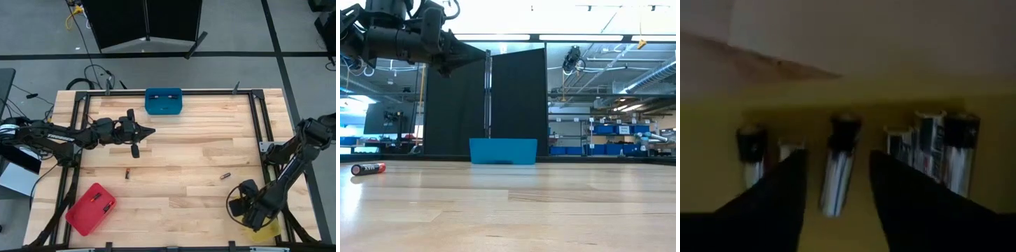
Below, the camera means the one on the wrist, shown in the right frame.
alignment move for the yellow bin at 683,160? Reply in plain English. To center the yellow bin at 683,160 on the tool axis, the gripper moves 8.1 centimeters to the left and 1.2 centimeters down.
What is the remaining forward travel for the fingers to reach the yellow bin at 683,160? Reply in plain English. The approach depth from the fingertips to the yellow bin at 683,160 is about 1.9 centimeters.
